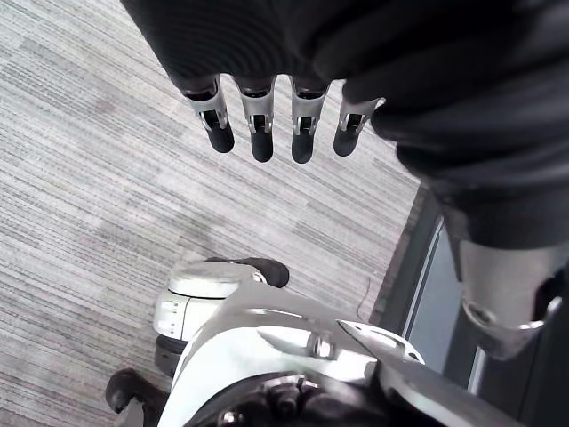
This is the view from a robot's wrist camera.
In the actual world, the spot at pixel column 395, row 311 is how far from the striped floor seen at column 90, row 195?
Options: 110.0 cm | 67.4 cm
67.4 cm
I want to know how far the striped floor seen at column 90, row 195 is from the camera.
Options: 27.3 cm | 53.1 cm
53.1 cm
Give me the depth of the spot at pixel column 188, row 245.
Options: 39.0 cm | 56.7 cm
56.7 cm
What's the distance from my viewpoint to the spot at pixel column 405, row 255?
Options: 193.2 cm | 115.2 cm | 68.7 cm
68.7 cm
Find the depth of the spot at pixel column 108, row 227.
Options: 5.3 cm | 11.4 cm | 53.2 cm | 24.6 cm
53.2 cm
The spot at pixel column 395, row 311 is less than 130 cm from camera, true?
Options: No | Yes
Yes
Figure out the depth difference between the spot at pixel column 12, row 15 and the closer spot at pixel column 226, row 353
Options: 28.2 cm | 41.1 cm | 59.8 cm
41.1 cm
